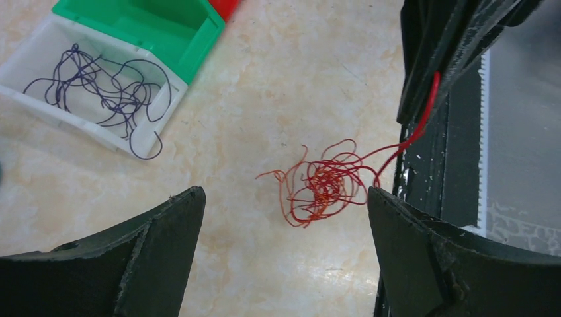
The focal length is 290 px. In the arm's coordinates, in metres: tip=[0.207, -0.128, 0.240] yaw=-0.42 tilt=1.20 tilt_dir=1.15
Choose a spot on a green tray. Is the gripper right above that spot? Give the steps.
Green tray: at (174, 28)
Where the gripper would land: (283, 232)
Error right in the picture: about -0.181 m
Error up in the picture: about 0.319 m
Picture right, in the arm's axes = (cos(yaw), sin(yaw)) = (cos(-0.42), sin(-0.42)) = (0.913, -0.408)
Picture up, in the arm's axes = (-sin(yaw), cos(yaw)) = (0.408, 0.913)
Move = error right * picture right + error up * picture up = -0.181 * (0.913, -0.408) + 0.319 * (0.408, 0.913) = (-0.035, 0.365) m
Goal = tip + move = (0.207, -0.128) + (-0.035, 0.365) = (0.172, 0.237) m
Distance to move = sqrt((-0.035)^2 + 0.365^2) = 0.367 m
Lined up (within 0.02 m)? 0.367 >= 0.02, so no
